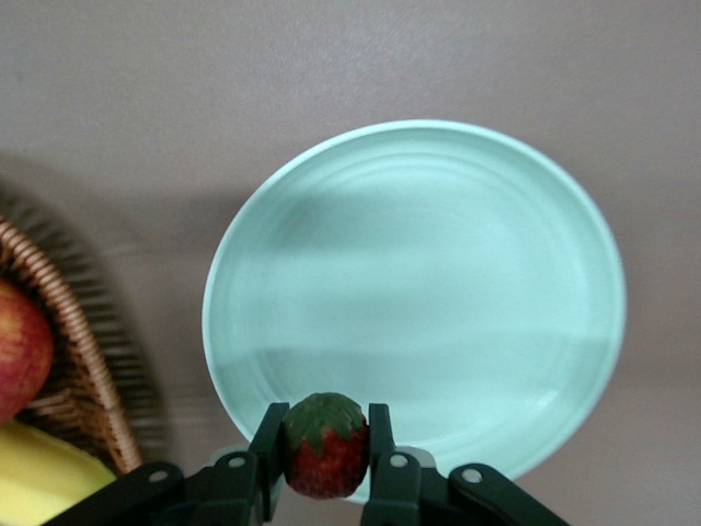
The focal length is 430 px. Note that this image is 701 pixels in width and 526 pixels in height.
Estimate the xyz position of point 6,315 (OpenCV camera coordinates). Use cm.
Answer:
(-14.4, 2.0, 17.4)

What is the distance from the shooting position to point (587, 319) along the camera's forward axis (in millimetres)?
210

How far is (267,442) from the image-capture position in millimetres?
131

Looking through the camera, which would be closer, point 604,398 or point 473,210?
point 473,210

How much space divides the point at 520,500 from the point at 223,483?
0.237ft

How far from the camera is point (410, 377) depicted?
0.23m

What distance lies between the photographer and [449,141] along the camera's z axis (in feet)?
0.61

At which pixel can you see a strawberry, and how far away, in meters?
(324, 447), 0.132 meters

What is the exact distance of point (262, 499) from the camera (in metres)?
0.12

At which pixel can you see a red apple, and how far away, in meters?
[16, 351], 0.176 meters

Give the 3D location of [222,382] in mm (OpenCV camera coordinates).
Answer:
(-63, 56, 205)

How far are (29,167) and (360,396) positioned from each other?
0.20 meters

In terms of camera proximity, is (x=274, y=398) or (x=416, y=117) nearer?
(x=416, y=117)

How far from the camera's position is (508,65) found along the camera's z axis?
191 mm

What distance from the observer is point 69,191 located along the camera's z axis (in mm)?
202

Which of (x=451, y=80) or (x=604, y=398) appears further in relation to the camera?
(x=604, y=398)

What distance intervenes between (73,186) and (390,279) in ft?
0.52

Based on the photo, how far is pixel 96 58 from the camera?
7.33 inches

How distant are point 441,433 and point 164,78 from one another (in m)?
0.23
